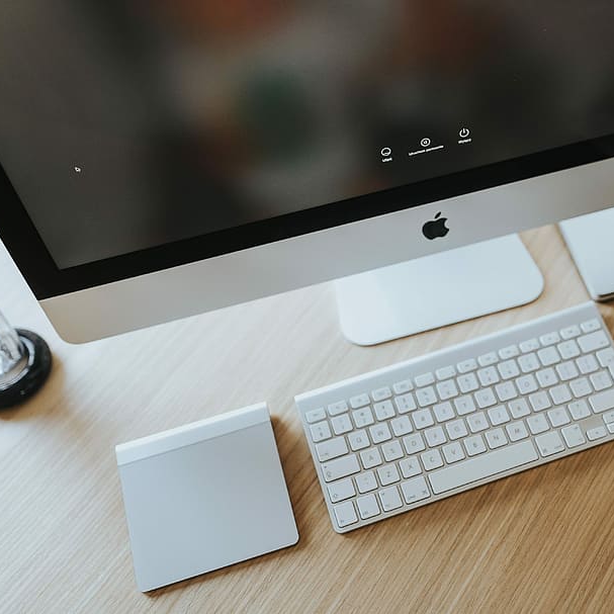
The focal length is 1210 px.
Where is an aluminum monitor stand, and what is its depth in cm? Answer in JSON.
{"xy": [437, 289], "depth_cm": 111.9}
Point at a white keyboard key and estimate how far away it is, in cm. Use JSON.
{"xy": [483, 466], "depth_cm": 99.9}
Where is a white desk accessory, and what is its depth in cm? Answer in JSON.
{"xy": [204, 496], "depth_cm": 99.2}
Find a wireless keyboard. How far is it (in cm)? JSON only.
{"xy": [467, 415], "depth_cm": 102.2}
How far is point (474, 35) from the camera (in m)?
0.91
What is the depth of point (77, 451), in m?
1.04
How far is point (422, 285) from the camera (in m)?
1.12
